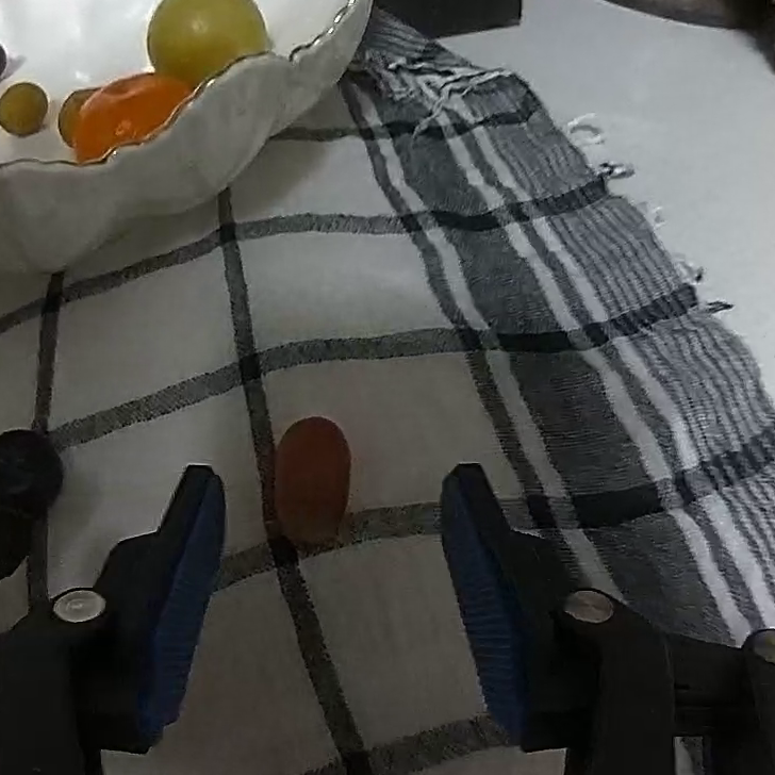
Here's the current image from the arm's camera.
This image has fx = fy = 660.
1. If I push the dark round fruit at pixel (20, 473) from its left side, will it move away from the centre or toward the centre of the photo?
toward the centre
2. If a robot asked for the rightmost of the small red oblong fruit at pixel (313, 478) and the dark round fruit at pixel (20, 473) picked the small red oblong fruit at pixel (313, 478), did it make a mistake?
no
